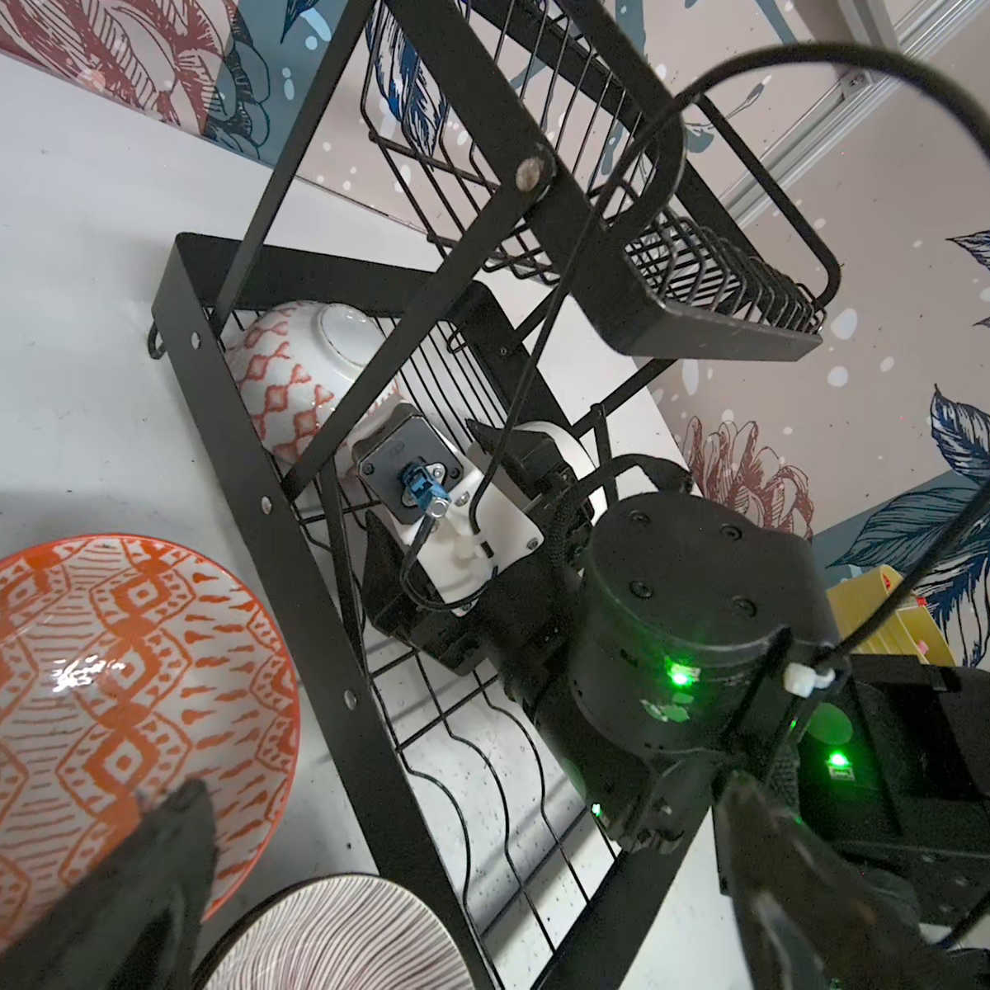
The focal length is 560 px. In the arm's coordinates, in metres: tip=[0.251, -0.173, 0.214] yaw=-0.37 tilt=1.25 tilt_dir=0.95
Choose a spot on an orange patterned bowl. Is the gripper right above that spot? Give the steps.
Orange patterned bowl: at (91, 678)
Going straight down, the gripper lands at: (151, 915)
Offset right in the picture ≈ -0.052 m
Offset up in the picture ≈ 0.061 m
Picture right, in the arm's axes = (cos(yaw), sin(yaw)) = (cos(-0.37), sin(-0.37)) = (0.932, -0.362)
Picture up, in the arm's axes = (-sin(yaw), cos(yaw)) = (0.362, 0.932)
Move = offset right × picture right + offset up × picture up = -0.052 × (0.932, -0.362) + 0.061 × (0.362, 0.932) = (-0.026, 0.076) m
Target = tip + move = (0.251, -0.173) + (-0.026, 0.076) = (0.225, -0.097) m
Length of the move = √((-0.026)² + 0.076²) = 0.080 m
Lined up (within 0.02 m)? 0.080 ≥ 0.02, so no
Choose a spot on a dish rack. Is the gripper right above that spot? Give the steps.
Dish rack: at (476, 822)
Going straight down, the gripper lands at: (151, 915)
Offset right in the picture ≈ 0.159 m
Offset up in the picture ≈ 0.046 m
Picture right, in the arm's axes = (cos(yaw), sin(yaw)) = (cos(-0.37), sin(-0.37)) = (0.932, -0.362)
Picture up, in the arm's axes = (-sin(yaw), cos(yaw)) = (0.362, 0.932)
Move = offset right × picture right + offset up × picture up = 0.159 × (0.932, -0.362) + 0.046 × (0.362, 0.932) = (0.165, -0.015) m
Target = tip + move = (0.251, -0.173) + (0.165, -0.015) = (0.416, -0.188) m
Length of the move = √(0.165² + (-0.015)²) = 0.166 m
Lined up (within 0.02 m)? 0.166 ≥ 0.02, so no
